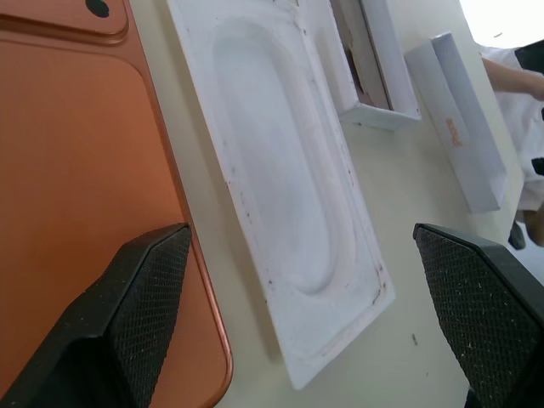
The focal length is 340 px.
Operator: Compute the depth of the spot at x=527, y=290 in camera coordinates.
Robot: It's roughly 61 millimetres from the lens.
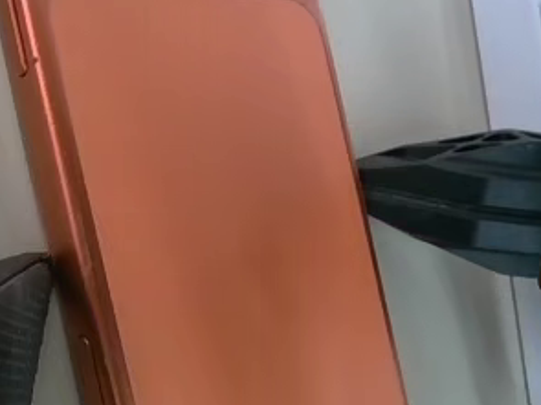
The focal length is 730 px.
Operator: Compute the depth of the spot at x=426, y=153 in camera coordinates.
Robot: It's roughly 160 millimetres from the lens.
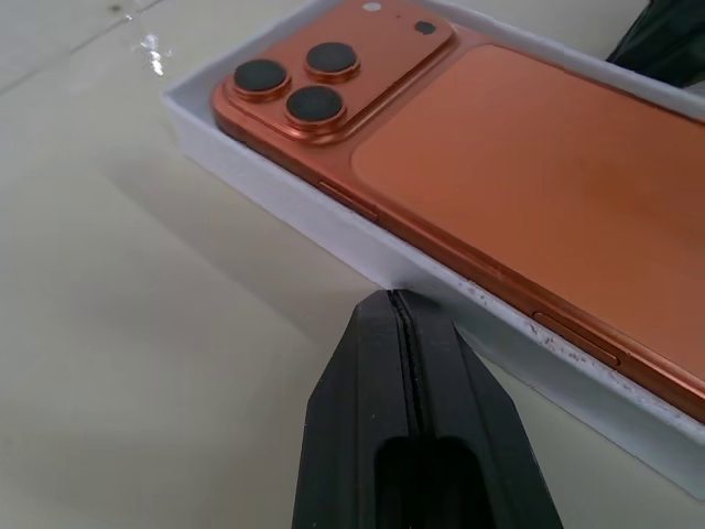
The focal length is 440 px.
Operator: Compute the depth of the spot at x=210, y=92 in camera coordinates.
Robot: It's roughly 118 millimetres from the lens.
